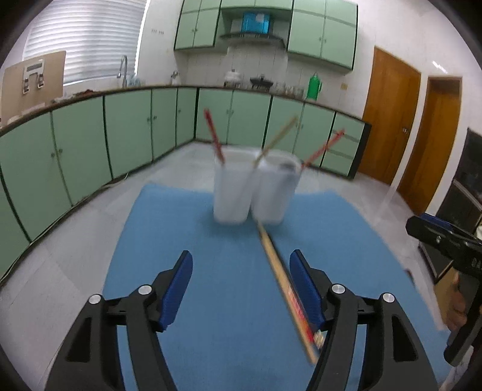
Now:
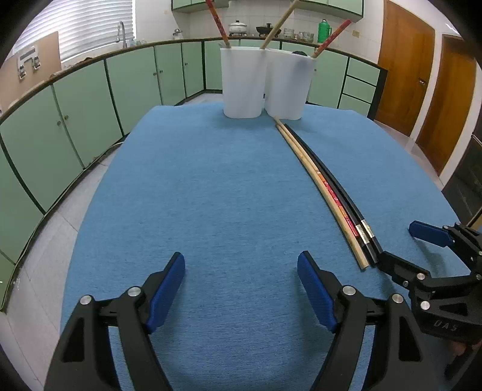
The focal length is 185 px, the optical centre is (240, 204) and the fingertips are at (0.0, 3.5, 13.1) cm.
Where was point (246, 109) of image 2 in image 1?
[234, 216]
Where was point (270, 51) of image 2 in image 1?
[260, 169]
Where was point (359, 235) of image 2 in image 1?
[314, 342]
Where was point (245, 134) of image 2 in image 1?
[231, 245]
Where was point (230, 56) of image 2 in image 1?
[223, 171]
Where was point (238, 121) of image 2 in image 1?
[225, 227]
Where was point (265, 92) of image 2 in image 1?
[252, 200]
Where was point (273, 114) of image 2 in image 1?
[258, 218]
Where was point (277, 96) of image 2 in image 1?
[262, 205]
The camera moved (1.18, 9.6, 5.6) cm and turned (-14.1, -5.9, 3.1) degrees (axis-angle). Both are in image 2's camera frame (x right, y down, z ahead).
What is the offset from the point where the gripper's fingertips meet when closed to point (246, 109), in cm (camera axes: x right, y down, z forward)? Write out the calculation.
Match in image 1: (234, 216)
Lens distortion: too large to triangulate
Depth ≈ 27.7 cm
Right of the camera ≈ 1.0 cm
Down from the camera ≈ -15.6 cm
Offset = (right, down, depth) - fingertips = (1.0, -15.6, 27.7) - (0.0, 3.5, 13.1) = (1.0, -19.1, 14.6) cm
Between the fingers? no
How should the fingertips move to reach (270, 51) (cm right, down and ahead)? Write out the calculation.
Match in image 1: (260, 169)
Lens distortion: too large to triangulate
Depth ≈ 19.5 cm
Right of the camera ≈ 4.3 cm
Down from the camera ≈ -22.0 cm
Offset = (right, down, depth) - fingertips = (4.3, -22.0, 19.5) - (0.0, 3.5, 13.1) = (4.3, -25.5, 6.4) cm
Between the fingers? no
